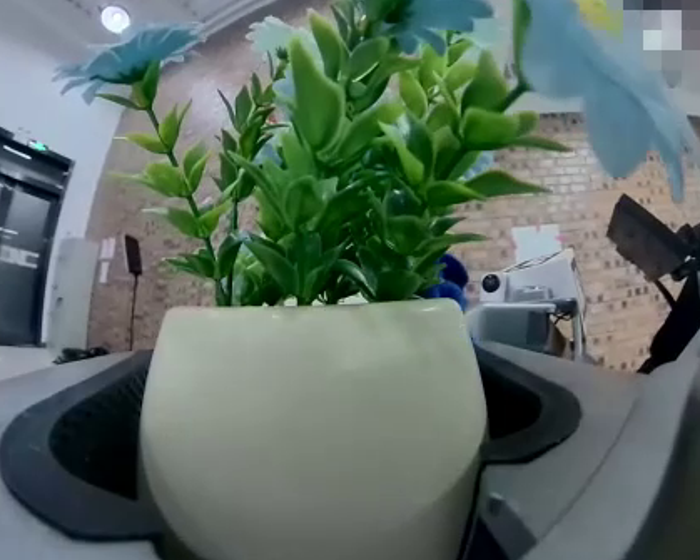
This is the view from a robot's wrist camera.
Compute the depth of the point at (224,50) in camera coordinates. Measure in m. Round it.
roughly 2.3 m
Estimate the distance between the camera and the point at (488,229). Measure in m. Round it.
roughly 1.4 m
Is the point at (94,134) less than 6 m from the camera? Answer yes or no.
yes
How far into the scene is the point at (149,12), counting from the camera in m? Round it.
roughly 2.0 m
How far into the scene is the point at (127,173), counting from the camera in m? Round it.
roughly 2.6 m
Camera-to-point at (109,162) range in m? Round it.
roughly 2.9 m
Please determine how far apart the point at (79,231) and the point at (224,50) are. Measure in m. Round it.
roughly 3.8 m
